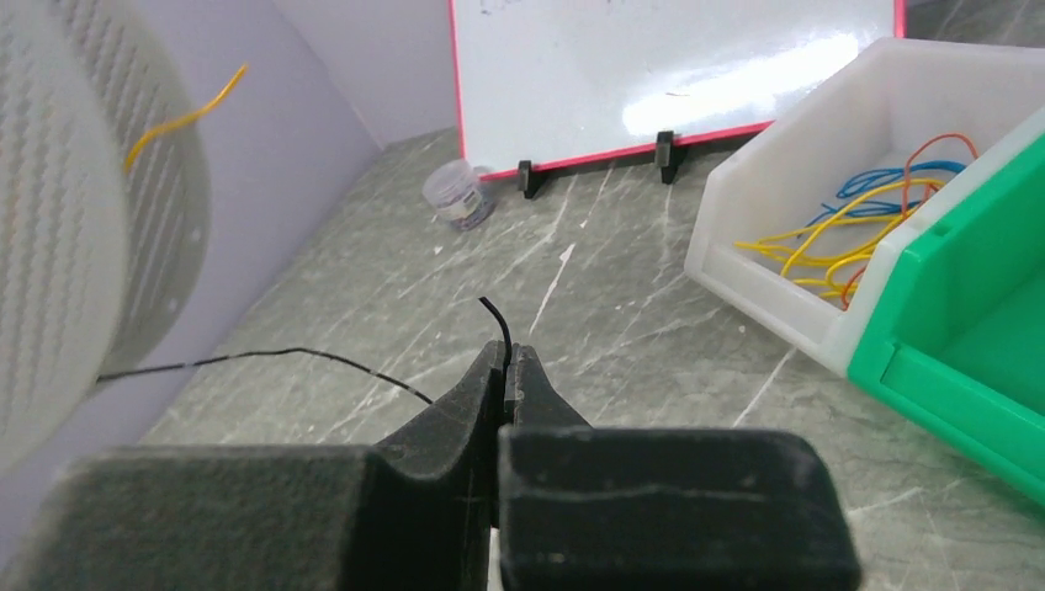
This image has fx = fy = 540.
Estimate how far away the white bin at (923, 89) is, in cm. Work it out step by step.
Physical size ≈ 18.6 cm
Opposite edges: (746, 313), (962, 45)
Size in pixels = √((962 − 746)² + (313 − 45)²) = 344 px
Depth = focal length × physical size ÷ size in pixels = 540 × 18.6 ÷ 344 = 29.2 cm
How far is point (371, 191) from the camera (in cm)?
81.1
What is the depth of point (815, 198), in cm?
35.1
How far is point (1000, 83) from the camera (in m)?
0.278
